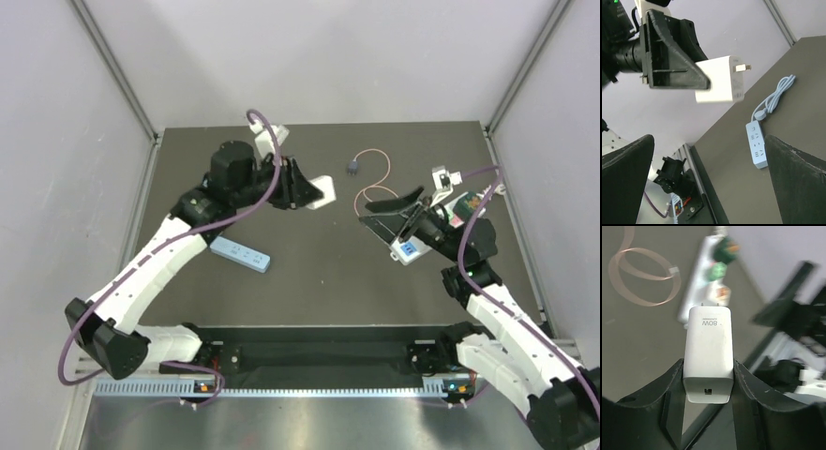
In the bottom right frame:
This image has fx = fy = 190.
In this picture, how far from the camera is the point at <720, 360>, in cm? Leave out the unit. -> 11.9
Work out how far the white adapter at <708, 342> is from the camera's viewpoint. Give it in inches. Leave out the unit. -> 4.9
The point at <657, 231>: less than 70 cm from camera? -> yes
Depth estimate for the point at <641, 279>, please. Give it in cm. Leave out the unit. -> 46.0
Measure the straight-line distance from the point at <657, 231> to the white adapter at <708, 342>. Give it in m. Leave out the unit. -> 0.513
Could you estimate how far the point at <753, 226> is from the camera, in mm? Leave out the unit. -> 672
